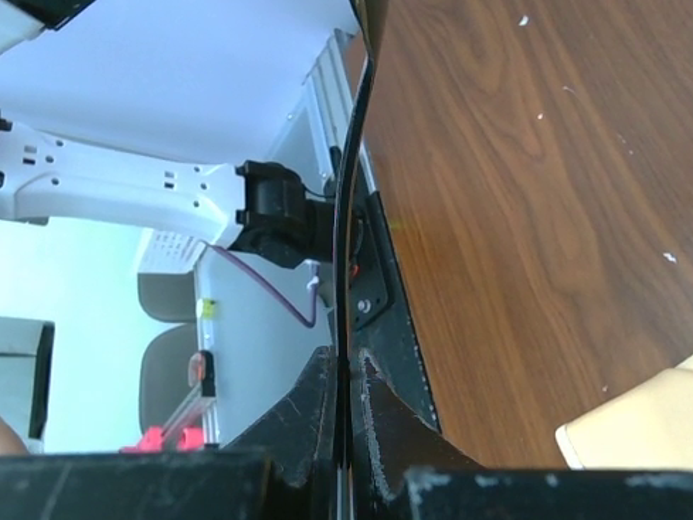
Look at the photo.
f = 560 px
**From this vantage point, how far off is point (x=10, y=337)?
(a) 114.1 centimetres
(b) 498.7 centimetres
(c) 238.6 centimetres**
(c)

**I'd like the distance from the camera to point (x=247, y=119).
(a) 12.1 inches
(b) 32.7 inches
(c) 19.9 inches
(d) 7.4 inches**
(b)

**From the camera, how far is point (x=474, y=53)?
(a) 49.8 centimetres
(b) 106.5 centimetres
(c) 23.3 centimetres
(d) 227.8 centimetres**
(a)

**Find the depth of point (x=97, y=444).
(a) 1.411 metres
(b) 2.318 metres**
(b)

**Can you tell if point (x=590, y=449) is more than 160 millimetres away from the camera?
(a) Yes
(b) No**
(a)

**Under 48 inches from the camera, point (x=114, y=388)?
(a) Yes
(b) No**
(b)

